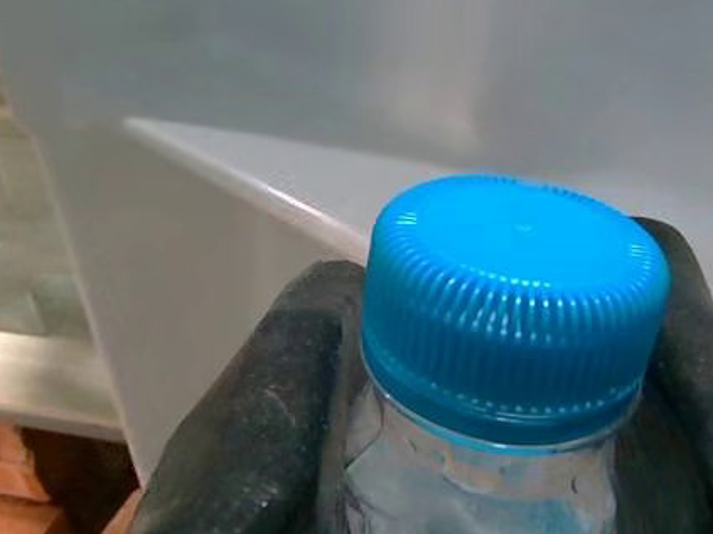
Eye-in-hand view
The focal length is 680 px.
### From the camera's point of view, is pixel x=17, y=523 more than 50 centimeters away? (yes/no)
yes

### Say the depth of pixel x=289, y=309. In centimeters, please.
It's about 7.3 centimeters away.

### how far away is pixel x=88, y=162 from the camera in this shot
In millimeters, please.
About 267 millimeters from the camera.

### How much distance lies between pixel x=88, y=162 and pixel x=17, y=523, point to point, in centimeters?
roughly 60.7 centimeters

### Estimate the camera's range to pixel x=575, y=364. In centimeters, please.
Estimated at 5.9 centimeters.

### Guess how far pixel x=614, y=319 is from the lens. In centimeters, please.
It's about 5.9 centimeters away.

